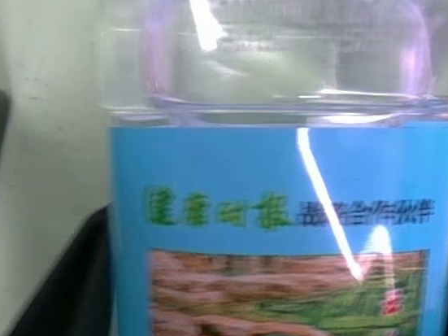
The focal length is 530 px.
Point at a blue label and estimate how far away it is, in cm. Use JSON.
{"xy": [285, 222], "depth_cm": 7.2}
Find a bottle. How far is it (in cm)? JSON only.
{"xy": [332, 139], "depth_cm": 7.0}
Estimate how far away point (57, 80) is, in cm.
12.4
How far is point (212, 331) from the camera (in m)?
0.076
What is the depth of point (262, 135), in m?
0.070
